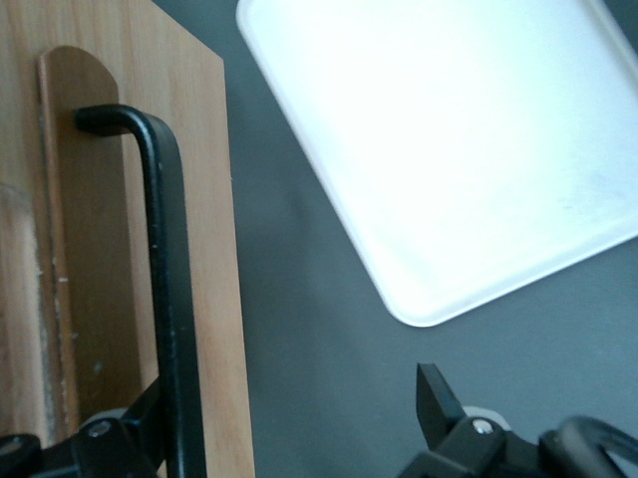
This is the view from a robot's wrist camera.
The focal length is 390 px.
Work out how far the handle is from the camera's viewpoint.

4.7in.

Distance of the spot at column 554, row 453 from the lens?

3.4in.

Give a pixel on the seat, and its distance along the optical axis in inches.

I can't spot any seat.

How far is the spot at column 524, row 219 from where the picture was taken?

13.6in.

